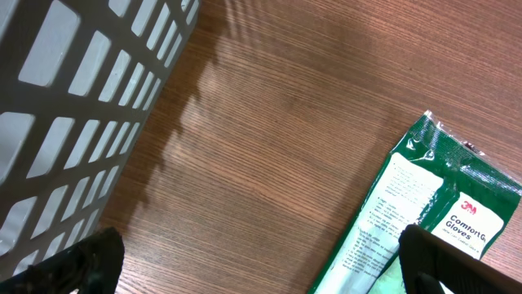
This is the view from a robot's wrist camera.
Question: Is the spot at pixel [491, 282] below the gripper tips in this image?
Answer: Yes.

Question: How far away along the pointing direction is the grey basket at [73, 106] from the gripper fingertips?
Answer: 3.4cm.

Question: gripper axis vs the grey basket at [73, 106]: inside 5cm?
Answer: no

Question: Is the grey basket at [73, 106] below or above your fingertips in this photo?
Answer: Above.

